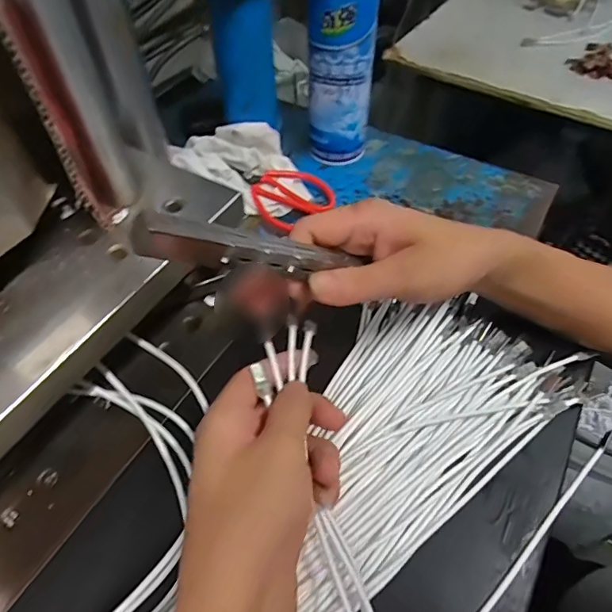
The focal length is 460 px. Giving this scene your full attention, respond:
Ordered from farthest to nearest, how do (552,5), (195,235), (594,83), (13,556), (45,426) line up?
(552,5)
(594,83)
(45,426)
(13,556)
(195,235)

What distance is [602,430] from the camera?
83.4cm

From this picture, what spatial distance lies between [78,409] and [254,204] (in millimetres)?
247

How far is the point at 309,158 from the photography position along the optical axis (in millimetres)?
526

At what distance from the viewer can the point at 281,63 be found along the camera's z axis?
1.220 m

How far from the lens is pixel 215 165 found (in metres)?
0.466

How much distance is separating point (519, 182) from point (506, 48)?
0.428 meters

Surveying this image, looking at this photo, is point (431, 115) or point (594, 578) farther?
point (431, 115)

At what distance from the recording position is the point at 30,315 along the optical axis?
0.251 meters

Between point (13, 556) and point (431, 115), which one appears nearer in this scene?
point (13, 556)

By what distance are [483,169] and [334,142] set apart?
17.0cm

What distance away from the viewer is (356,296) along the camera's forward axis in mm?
289

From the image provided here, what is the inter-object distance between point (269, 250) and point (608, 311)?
0.858ft

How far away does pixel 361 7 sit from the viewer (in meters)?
0.398

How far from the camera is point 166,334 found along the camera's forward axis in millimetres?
383

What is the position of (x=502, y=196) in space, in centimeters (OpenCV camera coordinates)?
(20.8, -11.6, 49.0)

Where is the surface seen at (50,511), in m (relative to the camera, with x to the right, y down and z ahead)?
(-0.168, 0.135, 0.306)

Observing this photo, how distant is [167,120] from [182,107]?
0.105 feet

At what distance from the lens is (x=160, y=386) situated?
37.3 centimetres

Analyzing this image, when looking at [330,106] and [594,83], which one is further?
[594,83]

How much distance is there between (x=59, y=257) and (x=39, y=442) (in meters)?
0.142

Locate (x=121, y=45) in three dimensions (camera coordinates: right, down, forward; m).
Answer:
(-0.128, -0.181, 0.323)

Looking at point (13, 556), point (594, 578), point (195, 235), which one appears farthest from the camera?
point (594, 578)
